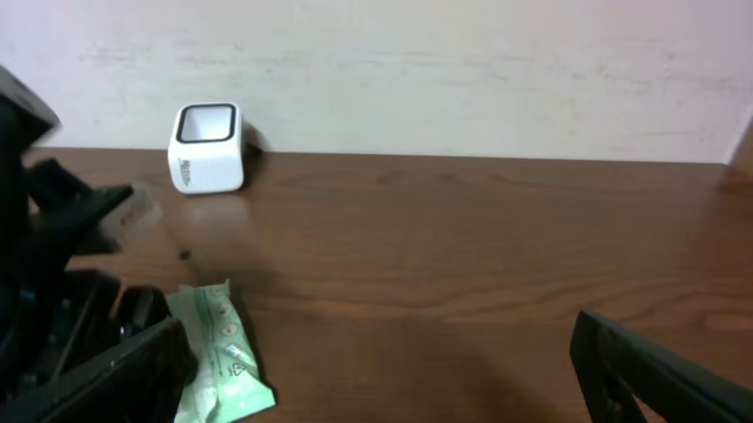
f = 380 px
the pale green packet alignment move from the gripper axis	92mm to the left; 133mm down
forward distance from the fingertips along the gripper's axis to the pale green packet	95mm
